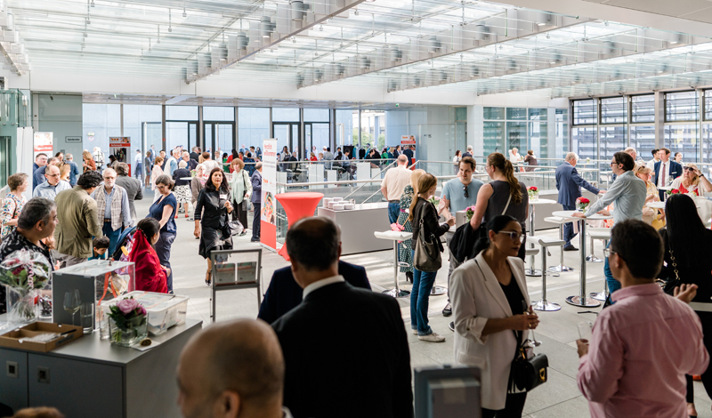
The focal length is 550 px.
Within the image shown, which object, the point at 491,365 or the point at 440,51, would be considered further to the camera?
the point at 440,51

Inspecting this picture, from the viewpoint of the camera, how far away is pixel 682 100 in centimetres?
2103

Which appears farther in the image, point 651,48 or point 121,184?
point 651,48

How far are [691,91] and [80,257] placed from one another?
22022 millimetres

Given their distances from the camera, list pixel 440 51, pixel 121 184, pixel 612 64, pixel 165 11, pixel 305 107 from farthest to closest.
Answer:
pixel 305 107 → pixel 612 64 → pixel 440 51 → pixel 165 11 → pixel 121 184

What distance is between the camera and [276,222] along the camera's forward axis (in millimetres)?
9781

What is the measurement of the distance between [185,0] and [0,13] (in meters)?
2.70

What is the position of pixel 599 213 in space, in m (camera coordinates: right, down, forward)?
(2.85, 0.06, 6.44)

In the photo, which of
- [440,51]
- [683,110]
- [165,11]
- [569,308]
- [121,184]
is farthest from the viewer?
[683,110]

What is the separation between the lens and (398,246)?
7797mm

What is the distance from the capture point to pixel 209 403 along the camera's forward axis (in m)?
0.98

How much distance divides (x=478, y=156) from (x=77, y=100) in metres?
15.8

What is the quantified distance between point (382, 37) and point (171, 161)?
6.23 metres

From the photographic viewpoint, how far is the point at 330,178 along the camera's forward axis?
18.1 metres

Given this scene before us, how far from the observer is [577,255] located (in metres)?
8.96

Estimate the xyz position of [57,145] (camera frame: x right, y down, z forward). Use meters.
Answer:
(-9.38, -2.00, 17.31)

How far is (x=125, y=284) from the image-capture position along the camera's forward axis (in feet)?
10.6

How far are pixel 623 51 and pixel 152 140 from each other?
1858 cm

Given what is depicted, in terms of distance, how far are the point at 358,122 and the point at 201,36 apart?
17.2 metres

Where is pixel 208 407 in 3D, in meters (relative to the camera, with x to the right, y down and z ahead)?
(-0.26, 0.35, 0.98)

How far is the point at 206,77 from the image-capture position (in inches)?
665

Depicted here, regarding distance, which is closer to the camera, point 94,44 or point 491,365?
point 491,365

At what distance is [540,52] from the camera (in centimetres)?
1376
